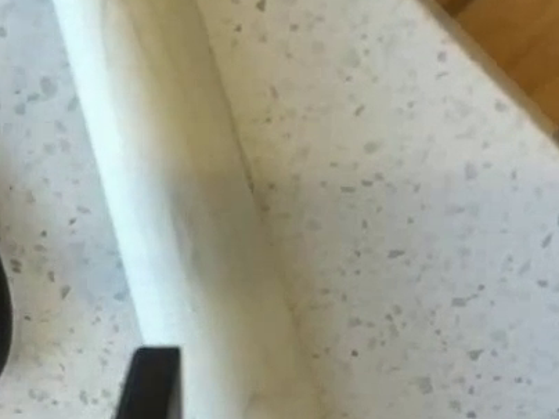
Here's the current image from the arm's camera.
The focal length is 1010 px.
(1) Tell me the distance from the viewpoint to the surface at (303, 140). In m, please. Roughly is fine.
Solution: 0.26 metres
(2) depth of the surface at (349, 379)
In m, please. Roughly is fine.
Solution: 0.28 metres
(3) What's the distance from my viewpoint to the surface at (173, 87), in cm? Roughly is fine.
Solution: 22 centimetres
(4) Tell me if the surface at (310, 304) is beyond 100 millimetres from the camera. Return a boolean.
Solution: True
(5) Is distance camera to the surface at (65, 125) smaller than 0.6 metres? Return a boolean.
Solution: True
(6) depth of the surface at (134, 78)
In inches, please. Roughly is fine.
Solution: 9 inches
